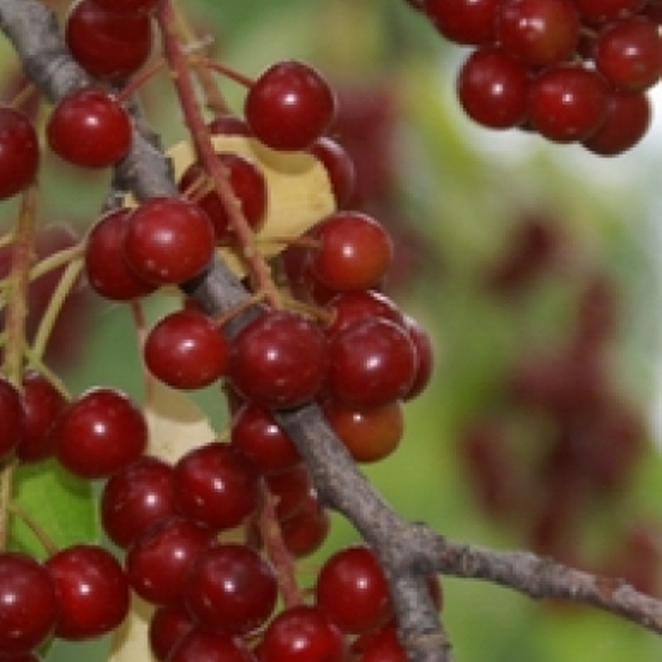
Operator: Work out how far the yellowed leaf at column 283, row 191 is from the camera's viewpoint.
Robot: About 29.0 centimeters.
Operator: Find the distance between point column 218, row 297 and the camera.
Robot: About 26.7 centimeters.
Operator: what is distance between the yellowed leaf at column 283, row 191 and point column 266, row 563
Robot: About 4.7 centimeters.
